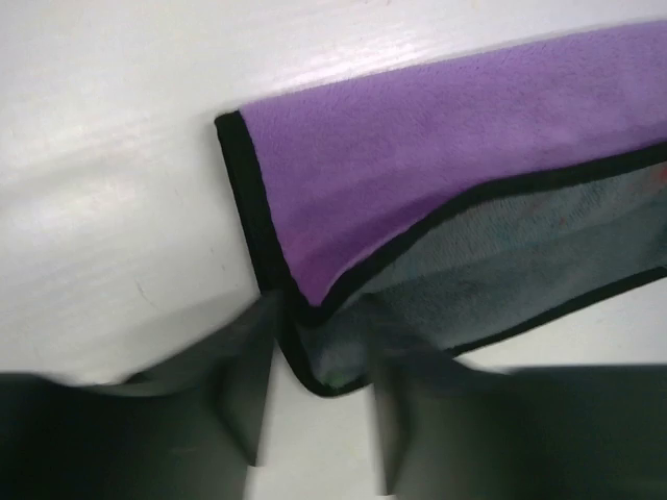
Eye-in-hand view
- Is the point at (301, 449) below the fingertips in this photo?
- Yes
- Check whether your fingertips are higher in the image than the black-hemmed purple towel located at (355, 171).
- No
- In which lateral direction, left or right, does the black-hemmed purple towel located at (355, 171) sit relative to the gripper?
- Right
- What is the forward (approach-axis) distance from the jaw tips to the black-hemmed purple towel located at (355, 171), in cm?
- ~5.1 cm
